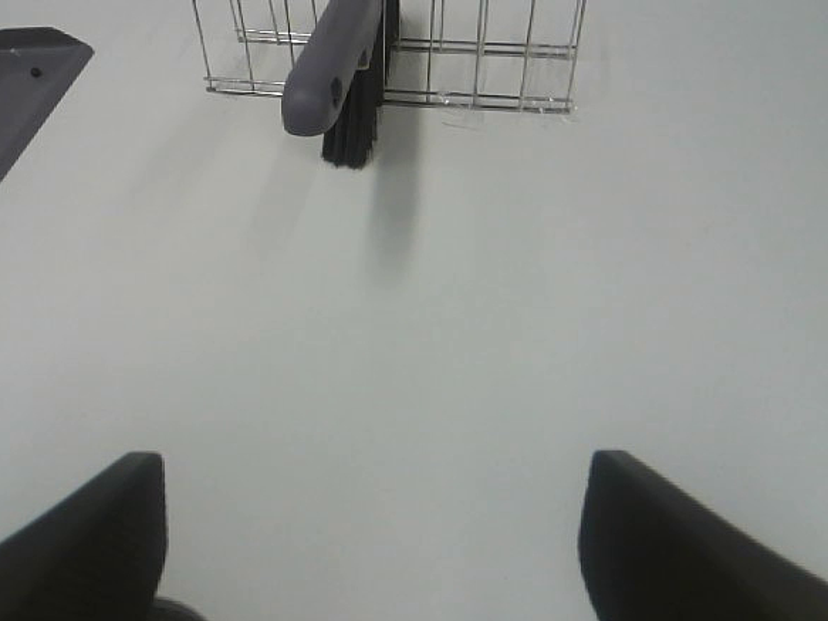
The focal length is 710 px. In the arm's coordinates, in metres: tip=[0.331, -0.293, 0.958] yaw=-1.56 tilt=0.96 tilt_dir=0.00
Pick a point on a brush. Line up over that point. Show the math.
Brush: at (337, 63)
Spot straight below the gripper: below the picture
Offset right in the picture: about -0.013 m
Offset up in the picture: about 0.283 m
Picture right, in the arm's axes = (cos(yaw), sin(yaw)) = (cos(-1.56), sin(-1.56)) = (0.011, -1.000)
Picture up, in the arm's axes = (-sin(yaw), cos(yaw)) = (1.000, 0.011)
Move = offset right * picture right + offset up * picture up = -0.013 * (0.011, -1.000) + 0.283 * (1.000, 0.011) = (0.283, 0.016) m
Target = tip + move = (0.331, -0.293) + (0.283, 0.016) = (0.614, -0.277) m
Length of the move = sqrt(0.283^2 + 0.016^2) = 0.283 m
Lined up before the move (within 0.02 m)? 0.283 >= 0.02, so no
